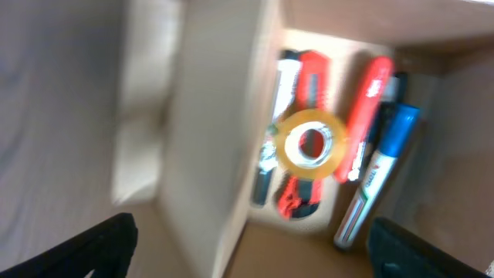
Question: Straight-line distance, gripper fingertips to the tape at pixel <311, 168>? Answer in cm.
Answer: 12 centimetres

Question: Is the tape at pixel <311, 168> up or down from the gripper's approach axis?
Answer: down

